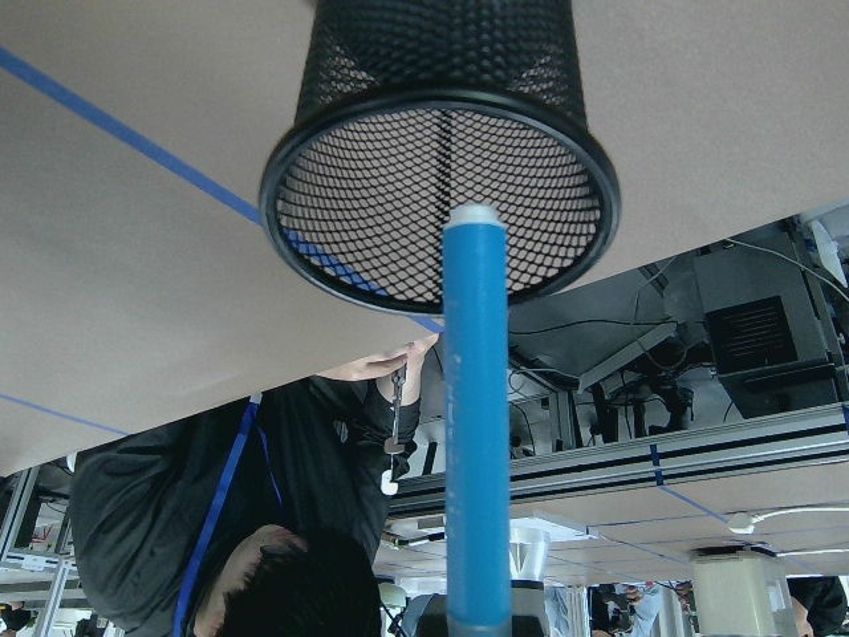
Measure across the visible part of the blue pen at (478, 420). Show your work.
Actual span ≈ 1.3 cm
Edge pixels: (446, 421), (509, 420)
Apparent span = √((509 − 446)² + (421 − 420)²) = 63 px
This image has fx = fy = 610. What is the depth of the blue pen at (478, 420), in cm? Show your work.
Depth = focal length × actual span / apparent span = 610 × 1.3 / 63 = 12.6 cm
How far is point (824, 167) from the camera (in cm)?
26.5
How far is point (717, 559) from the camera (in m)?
1.384
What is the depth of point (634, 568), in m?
1.688
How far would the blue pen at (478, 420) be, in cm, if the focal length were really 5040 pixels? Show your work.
Depth = focal length × actual span / apparent span = 5040 × 1.3 / 63 = 104.0 cm
